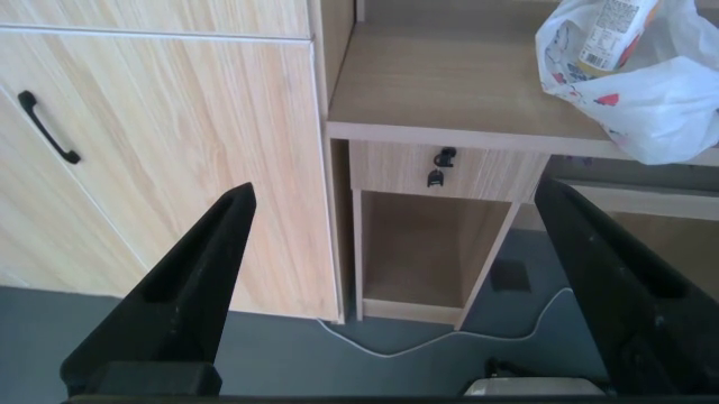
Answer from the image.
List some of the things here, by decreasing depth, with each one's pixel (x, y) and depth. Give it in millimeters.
1. wooden cabinet: [54, 237], 803 mm
2. wooden cabinet: [161, 127], 541 mm
3. white can: [616, 33], 536 mm
4. wooden desk: [451, 129], 502 mm
5. white plastic bag: [662, 107], 424 mm

